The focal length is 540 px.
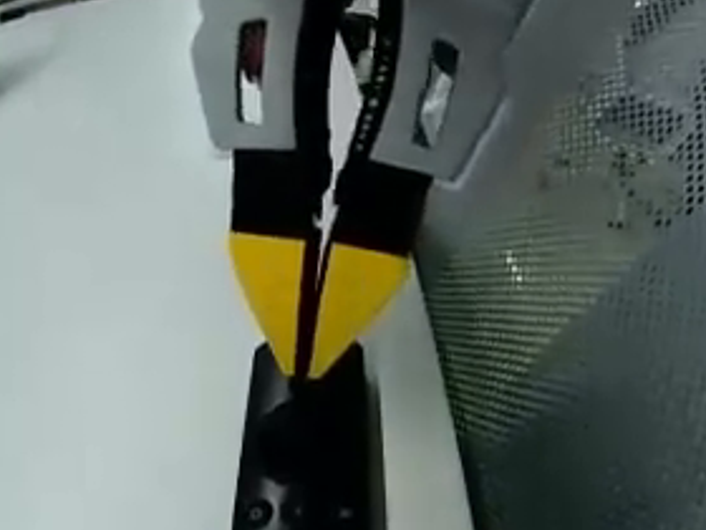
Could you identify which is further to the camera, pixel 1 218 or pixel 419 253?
pixel 1 218

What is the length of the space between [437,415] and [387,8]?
0.418 feet

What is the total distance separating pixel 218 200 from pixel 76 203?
0.280ft

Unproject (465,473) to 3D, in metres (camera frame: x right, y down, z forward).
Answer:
(0.039, 0.068, 0.166)

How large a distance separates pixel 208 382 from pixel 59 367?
2.41 inches

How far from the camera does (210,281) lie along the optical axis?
0.22m

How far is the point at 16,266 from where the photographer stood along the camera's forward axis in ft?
0.76

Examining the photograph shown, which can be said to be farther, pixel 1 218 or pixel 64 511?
pixel 1 218

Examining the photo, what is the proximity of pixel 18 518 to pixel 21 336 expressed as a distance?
0.287 feet

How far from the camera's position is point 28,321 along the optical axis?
7.79 inches

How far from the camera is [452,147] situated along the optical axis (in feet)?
0.42

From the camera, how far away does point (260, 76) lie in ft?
0.41

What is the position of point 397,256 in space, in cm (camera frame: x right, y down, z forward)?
(1.1, -0.2, 13.6)

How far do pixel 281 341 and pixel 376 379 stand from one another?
5.0 cm

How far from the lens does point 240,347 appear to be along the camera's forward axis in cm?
19.3

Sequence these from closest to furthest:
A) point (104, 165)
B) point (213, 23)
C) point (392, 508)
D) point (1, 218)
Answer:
point (213, 23) < point (392, 508) < point (1, 218) < point (104, 165)

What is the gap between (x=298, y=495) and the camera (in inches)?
5.03

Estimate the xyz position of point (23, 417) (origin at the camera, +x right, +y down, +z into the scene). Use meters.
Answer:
(-0.117, 0.048, 0.158)

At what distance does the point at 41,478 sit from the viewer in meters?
0.14

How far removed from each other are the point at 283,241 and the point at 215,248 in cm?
11.6

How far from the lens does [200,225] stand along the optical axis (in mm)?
259

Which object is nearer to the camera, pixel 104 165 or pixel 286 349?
pixel 286 349

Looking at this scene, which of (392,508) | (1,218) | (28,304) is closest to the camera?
(392,508)
